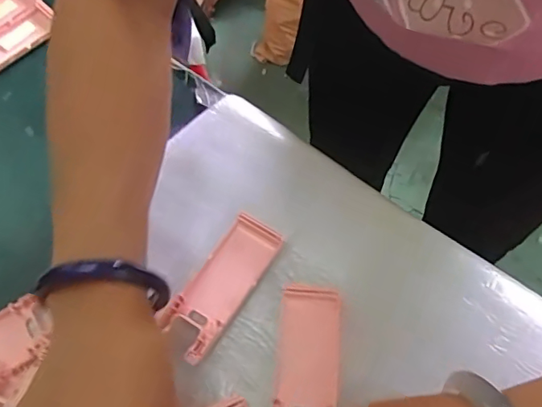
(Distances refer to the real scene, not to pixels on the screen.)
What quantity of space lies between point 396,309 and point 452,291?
0.133ft

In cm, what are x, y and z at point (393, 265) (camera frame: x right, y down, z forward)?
(8.9, 4.5, 37.5)

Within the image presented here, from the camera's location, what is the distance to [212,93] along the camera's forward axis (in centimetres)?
44.2

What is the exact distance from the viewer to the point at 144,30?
31.1 cm

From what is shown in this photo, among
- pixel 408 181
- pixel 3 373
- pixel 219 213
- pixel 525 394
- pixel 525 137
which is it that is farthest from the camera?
pixel 408 181

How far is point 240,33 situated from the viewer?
147.7cm

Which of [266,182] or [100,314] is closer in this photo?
[100,314]

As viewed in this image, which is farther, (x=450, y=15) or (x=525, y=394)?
(x=450, y=15)

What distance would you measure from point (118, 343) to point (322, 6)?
42.5 cm

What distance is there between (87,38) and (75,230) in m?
0.111

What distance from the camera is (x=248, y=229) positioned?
37.4 centimetres

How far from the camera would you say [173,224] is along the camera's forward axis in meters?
0.383

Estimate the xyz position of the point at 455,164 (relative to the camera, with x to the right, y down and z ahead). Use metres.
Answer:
(0.230, -0.049, 0.640)

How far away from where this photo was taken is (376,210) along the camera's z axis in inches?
15.41

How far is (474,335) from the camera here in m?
0.340

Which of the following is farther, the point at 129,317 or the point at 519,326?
the point at 519,326

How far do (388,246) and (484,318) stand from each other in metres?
0.081

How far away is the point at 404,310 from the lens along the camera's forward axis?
0.361m

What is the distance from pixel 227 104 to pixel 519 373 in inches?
11.35

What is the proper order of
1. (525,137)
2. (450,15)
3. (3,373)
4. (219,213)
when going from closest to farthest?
(450,15) < (3,373) < (219,213) < (525,137)

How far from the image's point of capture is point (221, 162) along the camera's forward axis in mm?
410

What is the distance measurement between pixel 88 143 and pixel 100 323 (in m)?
0.104

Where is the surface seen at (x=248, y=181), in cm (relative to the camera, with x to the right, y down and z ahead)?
(-1.7, -1.7, 40.6)
